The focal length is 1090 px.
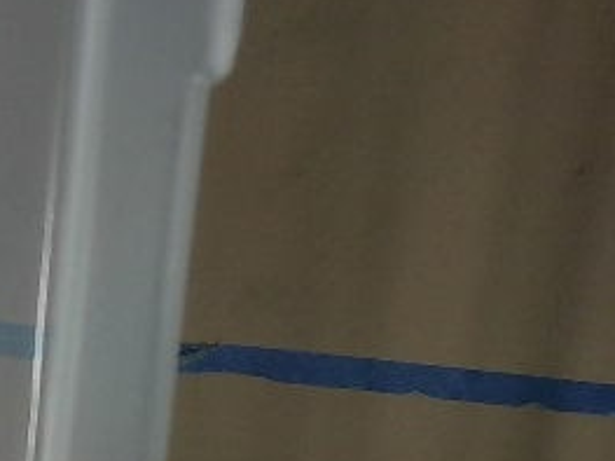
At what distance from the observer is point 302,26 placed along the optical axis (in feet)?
1.017

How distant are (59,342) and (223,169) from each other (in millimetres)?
69

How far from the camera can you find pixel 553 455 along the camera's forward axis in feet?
1.086

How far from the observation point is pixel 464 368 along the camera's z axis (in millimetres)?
326

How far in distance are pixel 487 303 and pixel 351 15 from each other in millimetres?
91

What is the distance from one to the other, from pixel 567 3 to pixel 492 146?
4.3 cm

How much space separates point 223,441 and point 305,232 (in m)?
0.067

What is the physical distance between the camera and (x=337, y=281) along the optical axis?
320 mm

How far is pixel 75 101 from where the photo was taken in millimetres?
306

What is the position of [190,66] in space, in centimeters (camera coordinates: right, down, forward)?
(-3.3, -4.5, 30.9)

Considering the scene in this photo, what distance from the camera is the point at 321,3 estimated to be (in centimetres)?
31.0

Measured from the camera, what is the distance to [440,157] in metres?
0.317

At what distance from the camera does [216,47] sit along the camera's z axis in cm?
30.9

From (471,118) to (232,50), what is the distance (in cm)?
7.0

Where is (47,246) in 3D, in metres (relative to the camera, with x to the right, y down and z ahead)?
(-0.074, 0.005, 0.310)

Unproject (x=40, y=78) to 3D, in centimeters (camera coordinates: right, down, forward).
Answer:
(-7.4, -4.2, 30.5)

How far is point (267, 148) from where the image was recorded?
12.34 inches
